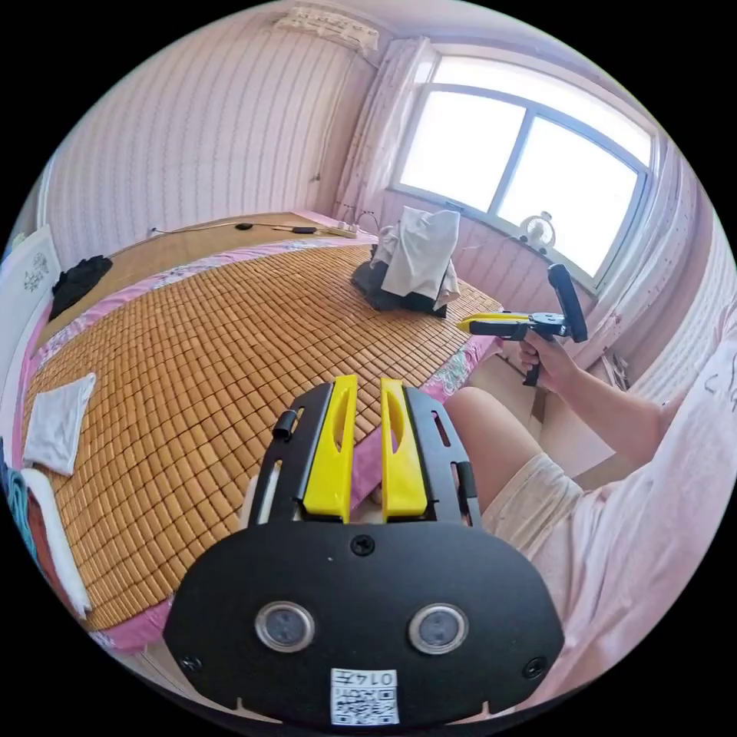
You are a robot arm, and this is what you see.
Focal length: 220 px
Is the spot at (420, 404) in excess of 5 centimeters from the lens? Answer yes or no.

Yes

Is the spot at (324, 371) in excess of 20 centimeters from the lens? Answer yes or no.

Yes

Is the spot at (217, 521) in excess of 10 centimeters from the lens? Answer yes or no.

Yes

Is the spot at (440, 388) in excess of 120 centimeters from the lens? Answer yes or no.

No

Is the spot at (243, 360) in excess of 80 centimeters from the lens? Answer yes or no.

No

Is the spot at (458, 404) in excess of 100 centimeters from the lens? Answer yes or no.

No

